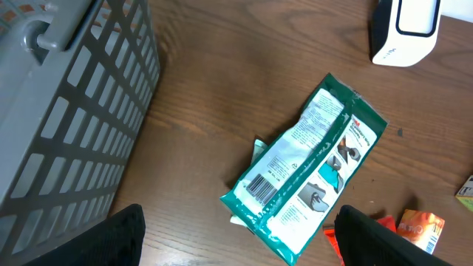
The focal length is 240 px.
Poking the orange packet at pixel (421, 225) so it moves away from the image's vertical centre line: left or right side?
left
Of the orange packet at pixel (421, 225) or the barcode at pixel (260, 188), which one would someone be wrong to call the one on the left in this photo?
the orange packet
